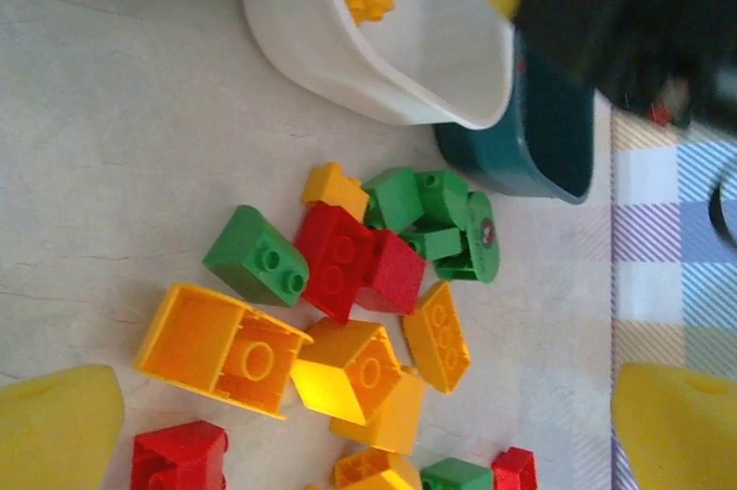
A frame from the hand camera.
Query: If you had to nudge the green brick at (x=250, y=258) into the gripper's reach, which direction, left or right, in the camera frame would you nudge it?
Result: right
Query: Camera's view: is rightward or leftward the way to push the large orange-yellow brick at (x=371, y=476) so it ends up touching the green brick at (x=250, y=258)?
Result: leftward
